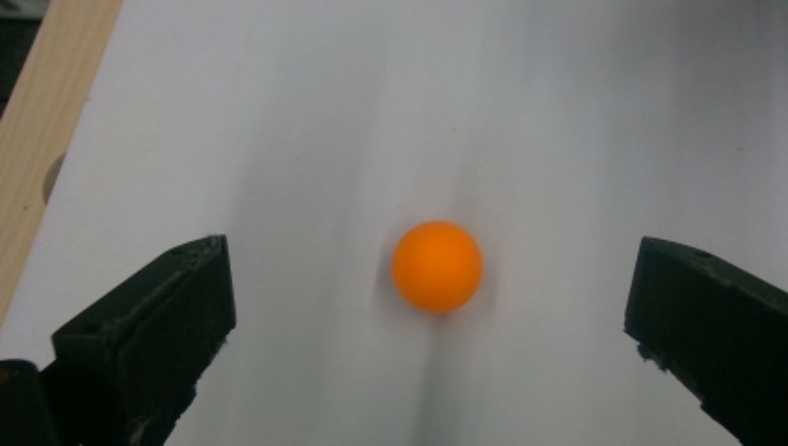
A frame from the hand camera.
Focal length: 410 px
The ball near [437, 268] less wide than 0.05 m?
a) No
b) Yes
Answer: b
